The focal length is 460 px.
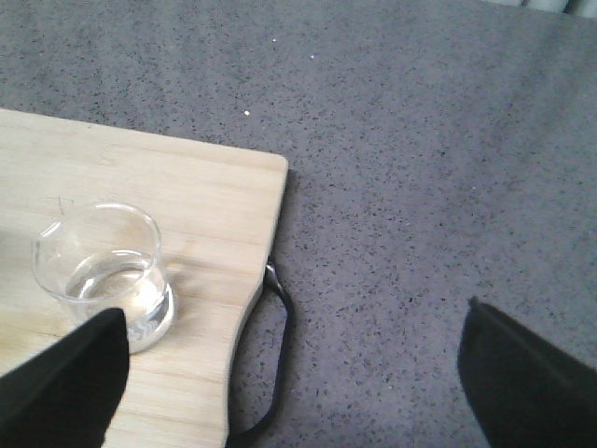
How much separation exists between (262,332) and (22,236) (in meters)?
0.142

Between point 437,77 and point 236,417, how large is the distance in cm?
33.6

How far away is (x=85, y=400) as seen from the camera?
0.265ft

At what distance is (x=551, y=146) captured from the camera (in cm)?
37.1

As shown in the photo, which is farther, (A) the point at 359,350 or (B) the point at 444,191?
(B) the point at 444,191

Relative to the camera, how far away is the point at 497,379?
89 mm

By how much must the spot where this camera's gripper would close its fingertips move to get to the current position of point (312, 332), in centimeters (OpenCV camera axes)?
(0.6, 3.4, 13.5)

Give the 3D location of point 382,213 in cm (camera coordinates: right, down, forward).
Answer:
(5.5, 0.0, 31.1)

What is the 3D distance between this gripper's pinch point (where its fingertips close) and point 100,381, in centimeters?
4.9

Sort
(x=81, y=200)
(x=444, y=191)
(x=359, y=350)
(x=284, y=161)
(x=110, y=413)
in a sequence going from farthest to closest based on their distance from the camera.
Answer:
(x=444, y=191), (x=284, y=161), (x=81, y=200), (x=359, y=350), (x=110, y=413)

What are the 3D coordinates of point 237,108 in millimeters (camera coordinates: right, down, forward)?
(-52, -84, 366)

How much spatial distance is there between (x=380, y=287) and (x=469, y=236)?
7.7 cm

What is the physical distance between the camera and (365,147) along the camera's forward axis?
35.1 cm

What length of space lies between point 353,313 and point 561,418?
0.195 m

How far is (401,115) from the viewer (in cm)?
38.0

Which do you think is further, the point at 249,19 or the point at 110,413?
the point at 249,19

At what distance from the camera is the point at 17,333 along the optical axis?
0.220 m

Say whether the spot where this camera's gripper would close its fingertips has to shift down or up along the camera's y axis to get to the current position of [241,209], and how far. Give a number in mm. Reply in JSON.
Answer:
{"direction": "up", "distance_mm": 35}

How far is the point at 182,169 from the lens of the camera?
0.967ft

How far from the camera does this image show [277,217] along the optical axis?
28.3cm

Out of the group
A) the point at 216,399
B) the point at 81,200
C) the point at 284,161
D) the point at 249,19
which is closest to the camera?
the point at 216,399

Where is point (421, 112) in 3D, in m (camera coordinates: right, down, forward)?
(0.100, -0.085, 0.384)

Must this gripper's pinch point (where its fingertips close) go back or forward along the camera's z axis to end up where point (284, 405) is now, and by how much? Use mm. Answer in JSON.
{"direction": "forward", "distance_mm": 110}

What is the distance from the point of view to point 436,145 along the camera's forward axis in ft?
1.182

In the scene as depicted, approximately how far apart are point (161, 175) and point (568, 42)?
442 millimetres

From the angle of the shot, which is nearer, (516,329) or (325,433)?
(516,329)

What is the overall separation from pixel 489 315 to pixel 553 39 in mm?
482
